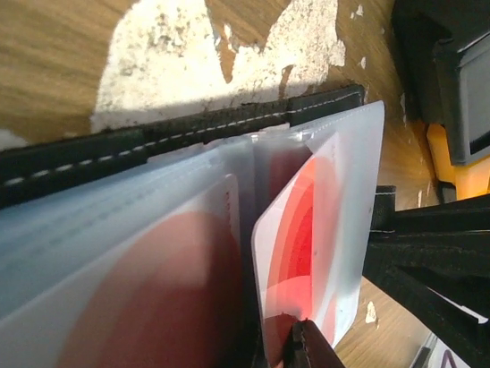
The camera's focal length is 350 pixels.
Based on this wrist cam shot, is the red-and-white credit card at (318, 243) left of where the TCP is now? Nope
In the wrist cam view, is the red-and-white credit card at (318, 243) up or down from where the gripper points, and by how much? 2.3 centimetres up
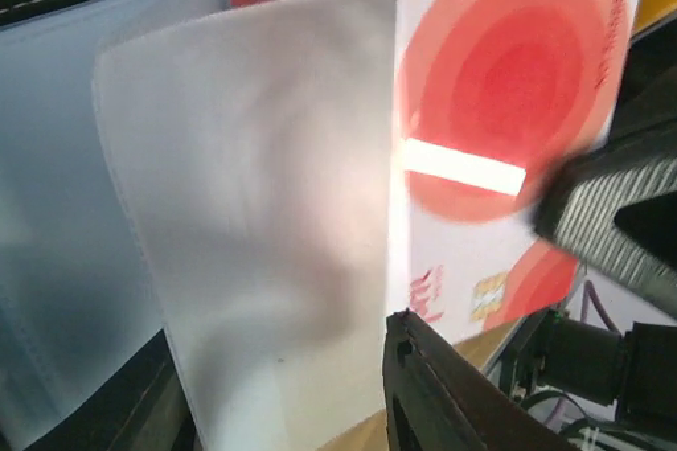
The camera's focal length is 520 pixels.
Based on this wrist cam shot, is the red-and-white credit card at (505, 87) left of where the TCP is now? Nope
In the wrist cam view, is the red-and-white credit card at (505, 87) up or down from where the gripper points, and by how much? 4.4 centimetres up
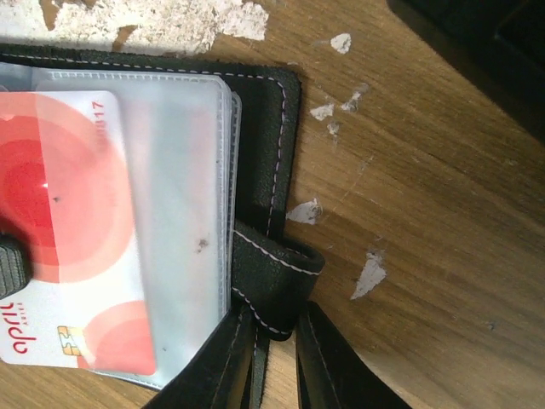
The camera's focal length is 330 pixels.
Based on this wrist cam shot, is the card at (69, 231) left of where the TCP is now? Yep
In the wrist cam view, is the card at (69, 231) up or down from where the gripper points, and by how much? 2.5 centimetres up
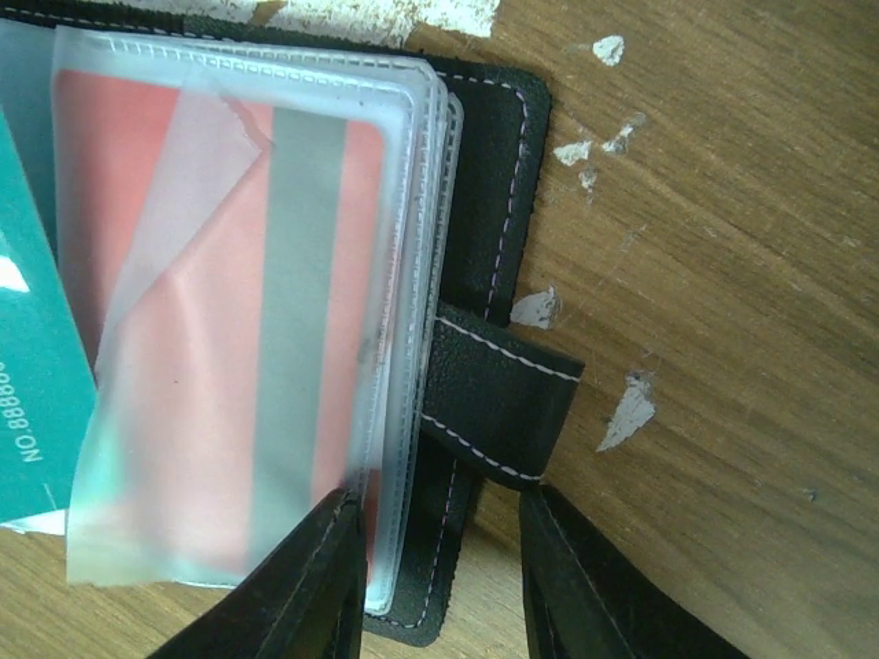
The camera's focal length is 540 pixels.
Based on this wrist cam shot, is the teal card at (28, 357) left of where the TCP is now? Yep
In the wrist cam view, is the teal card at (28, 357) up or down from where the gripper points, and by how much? 3.0 centimetres up
